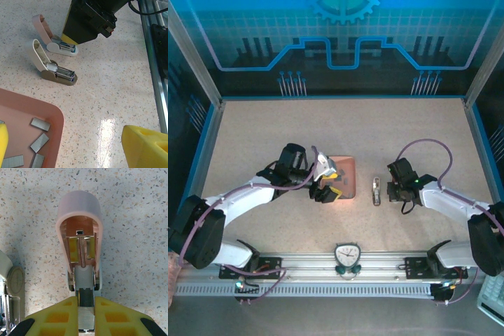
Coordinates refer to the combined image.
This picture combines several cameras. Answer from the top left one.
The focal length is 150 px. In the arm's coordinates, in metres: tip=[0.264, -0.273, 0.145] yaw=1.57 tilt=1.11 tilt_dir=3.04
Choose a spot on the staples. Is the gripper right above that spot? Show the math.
Staples: pixel (40, 124)
Going straight down, the gripper lands at: (45, 160)
Error right in the picture ≈ -0.012 m
Error up in the picture ≈ 0.048 m
Picture right, in the arm's axes = (cos(yaw), sin(yaw)) = (cos(1.57), sin(1.57)) = (0.001, 1.000)
Picture up, in the arm's axes = (-sin(yaw), cos(yaw)) = (-1.000, 0.001)
Move = error right · picture right + error up · picture up = -0.012 · (0.001, 1.000) + 0.048 · (-1.000, 0.001) = (-0.048, -0.012) m
New position = tip + move = (0.264, -0.273) + (-0.048, -0.012) = (0.216, -0.285) m
Length of the move = √((-0.048)² + (-0.012)²) = 0.049 m
Lined up (within 0.02 m)? 0.049 ≥ 0.02, so no
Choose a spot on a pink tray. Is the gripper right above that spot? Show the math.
Pink tray: pixel (54, 115)
Going straight down, the gripper lands at: (45, 160)
Error right in the picture ≈ 0.007 m
Error up in the picture ≈ 0.056 m
Picture right, in the arm's axes = (cos(yaw), sin(yaw)) = (cos(1.57), sin(1.57)) = (0.001, 1.000)
Picture up, in the arm's axes = (-sin(yaw), cos(yaw)) = (-1.000, 0.001)
Move = error right · picture right + error up · picture up = 0.007 · (0.001, 1.000) + 0.056 · (-1.000, 0.001) = (-0.056, 0.007) m
New position = tip + move = (0.264, -0.273) + (-0.056, 0.007) = (0.208, -0.266) m
Length of the move = √((-0.056)² + 0.007²) = 0.056 m
Lined up (within 0.02 m)? 0.056 ≥ 0.02, so no
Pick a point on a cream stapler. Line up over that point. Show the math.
Cream stapler: pixel (50, 64)
Going straight down, the gripper lands at: (45, 160)
Error right in the picture ≈ -0.004 m
Error up in the picture ≈ 0.147 m
Picture right, in the arm's axes = (cos(yaw), sin(yaw)) = (cos(1.57), sin(1.57)) = (0.001, 1.000)
Picture up, in the arm's axes = (-sin(yaw), cos(yaw)) = (-1.000, 0.001)
Move = error right · picture right + error up · picture up = -0.004 · (0.001, 1.000) + 0.147 · (-1.000, 0.001) = (-0.147, -0.004) m
New position = tip + move = (0.264, -0.273) + (-0.147, -0.004) = (0.117, -0.277) m
Length of the move = √((-0.147)² + (-0.004)²) = 0.147 m
Lined up to begin with (within 0.02 m)? 0.147 ≥ 0.02, so no
